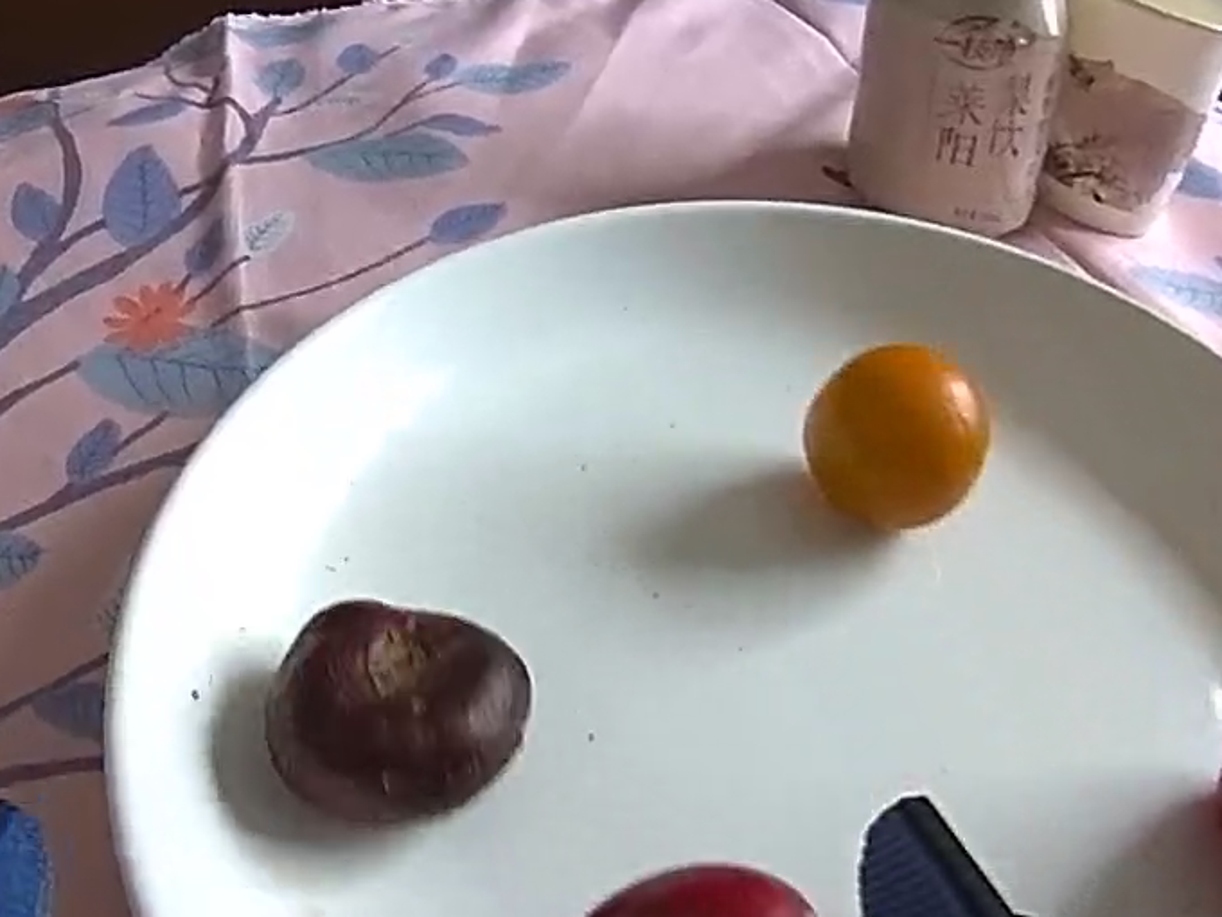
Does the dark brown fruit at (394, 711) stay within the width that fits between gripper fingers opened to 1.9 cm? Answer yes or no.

no

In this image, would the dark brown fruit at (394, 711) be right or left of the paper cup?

left

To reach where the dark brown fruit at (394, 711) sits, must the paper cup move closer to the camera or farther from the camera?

closer

